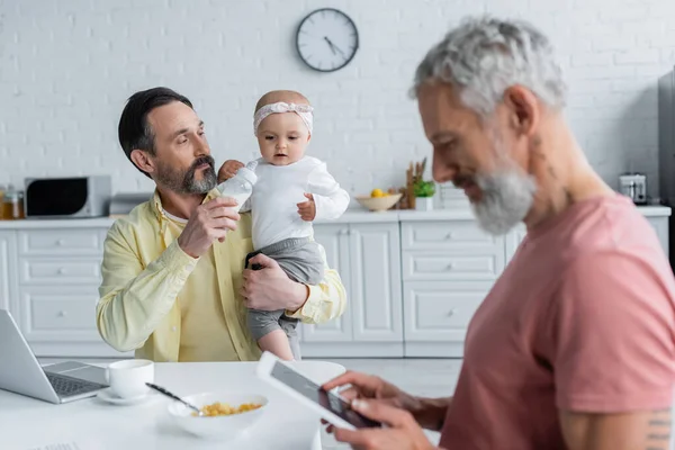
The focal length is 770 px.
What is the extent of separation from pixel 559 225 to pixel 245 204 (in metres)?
1.55

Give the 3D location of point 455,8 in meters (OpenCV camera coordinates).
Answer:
(0.72, -1.33, 4.75)

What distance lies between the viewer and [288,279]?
86.8 inches

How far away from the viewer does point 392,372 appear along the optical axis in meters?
4.12

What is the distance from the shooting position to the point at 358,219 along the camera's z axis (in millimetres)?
4328

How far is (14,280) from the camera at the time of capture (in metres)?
4.78

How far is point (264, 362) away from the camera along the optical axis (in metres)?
1.17

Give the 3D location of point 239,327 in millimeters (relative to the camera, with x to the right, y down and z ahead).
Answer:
(-280, 293, 2205)

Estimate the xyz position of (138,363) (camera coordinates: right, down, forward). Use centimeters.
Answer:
(-42, 30, 165)

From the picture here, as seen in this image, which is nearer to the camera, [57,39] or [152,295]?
[152,295]

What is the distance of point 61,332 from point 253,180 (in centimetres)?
316

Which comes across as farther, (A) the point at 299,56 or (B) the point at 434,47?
(A) the point at 299,56

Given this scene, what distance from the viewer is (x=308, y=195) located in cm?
241

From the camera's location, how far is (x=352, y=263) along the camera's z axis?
14.4 feet

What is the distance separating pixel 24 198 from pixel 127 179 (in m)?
0.67

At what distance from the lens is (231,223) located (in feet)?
6.47

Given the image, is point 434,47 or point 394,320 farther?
point 394,320

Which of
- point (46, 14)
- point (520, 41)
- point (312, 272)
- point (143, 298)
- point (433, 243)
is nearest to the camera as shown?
point (520, 41)

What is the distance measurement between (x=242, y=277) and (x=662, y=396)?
4.89 feet

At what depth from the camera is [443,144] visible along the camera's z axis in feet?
3.56

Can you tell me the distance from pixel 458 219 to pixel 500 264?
0.34m

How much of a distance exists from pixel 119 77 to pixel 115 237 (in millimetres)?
3277

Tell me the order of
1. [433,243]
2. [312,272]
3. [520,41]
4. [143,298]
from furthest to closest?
[433,243] → [312,272] → [143,298] → [520,41]
